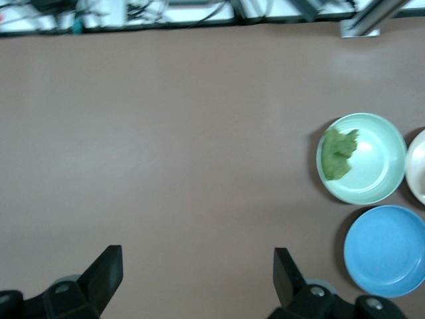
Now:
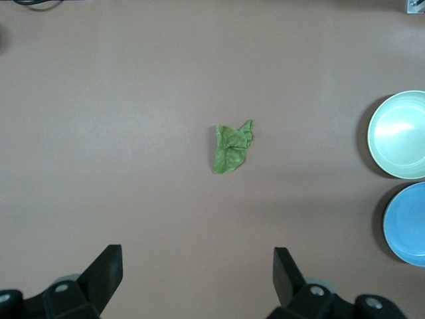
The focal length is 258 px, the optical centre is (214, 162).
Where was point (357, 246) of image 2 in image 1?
[320, 279]
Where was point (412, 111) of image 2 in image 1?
[359, 133]
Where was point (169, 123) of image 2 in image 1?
[108, 162]
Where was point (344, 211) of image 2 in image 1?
[302, 242]
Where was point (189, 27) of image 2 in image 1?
[124, 61]
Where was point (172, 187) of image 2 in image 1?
[115, 231]
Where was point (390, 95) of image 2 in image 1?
[337, 118]
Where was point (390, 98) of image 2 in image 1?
[337, 122]
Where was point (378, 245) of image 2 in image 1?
[341, 276]
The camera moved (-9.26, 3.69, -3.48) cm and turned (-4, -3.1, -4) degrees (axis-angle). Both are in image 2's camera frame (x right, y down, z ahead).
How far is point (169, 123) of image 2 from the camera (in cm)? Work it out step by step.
Same point in image 1: (108, 162)
Lens distortion: small
Without the rotation = (108, 162) rotated by (4, 3.1, 4) degrees = (125, 137)
Disparity in x = 125 − 169 = -44 px
Pixels from centre = 125 − 214 = -89 px
Depth = (focal length × move right − pixels from centre × move ahead) ÷ disparity = (258 × (-9.26) − (-89) × (-3.48)) ÷ (-44) = (-2389.08 − 309.72) ÷ (-44) = -2698.8 ÷ (-44) = 61.3 cm
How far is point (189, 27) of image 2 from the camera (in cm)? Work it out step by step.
Same point in image 1: (124, 61)
Lens distortion: small
Without the rotation = (124, 61) rotated by (4, 3.1, 4) degrees = (145, 36)
Disparity in x = 145 − 189 = -44 px
Pixels from centre = 145 − 214 = -69 px
Depth = (focal length × move right − pixels from centre × move ahead) ÷ disparity = (258 × (-9.26) − (-69) × (-3.48)) ÷ (-44) = (-2389.08 − 240.12) ÷ (-44) = -2629.2 ÷ (-44) = 59.8 cm
